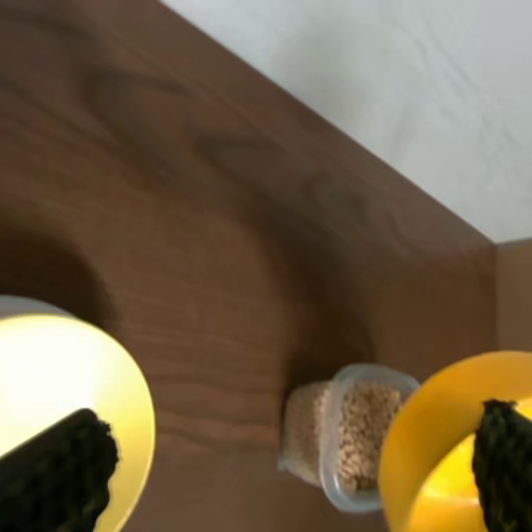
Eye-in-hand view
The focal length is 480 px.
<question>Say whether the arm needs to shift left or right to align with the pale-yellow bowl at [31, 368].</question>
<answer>Left.</answer>
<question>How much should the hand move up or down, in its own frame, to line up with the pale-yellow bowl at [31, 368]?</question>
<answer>Down 0.081 metres.</answer>
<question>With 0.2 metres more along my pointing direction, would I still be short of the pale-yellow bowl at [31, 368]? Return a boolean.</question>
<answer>False</answer>
